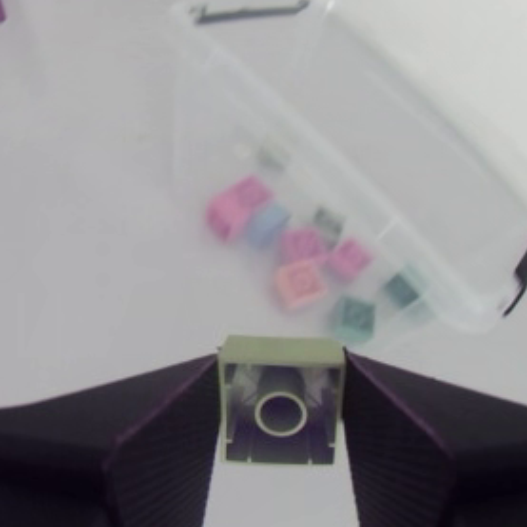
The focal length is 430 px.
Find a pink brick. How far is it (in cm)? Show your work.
Position in the image: (297, 278)
Endpoints: (278, 292), (320, 274)
Apparent span = √((320 − 278)² + (292 − 274)²) = 46 px
Actual span ≈ 3.7 cm
Depth = focal length × actual span ÷ apparent span = 430 × 3.7 ÷ 46 = 34.6 cm
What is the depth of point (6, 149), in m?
0.349
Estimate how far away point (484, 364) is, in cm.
39.9
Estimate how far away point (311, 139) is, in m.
0.212
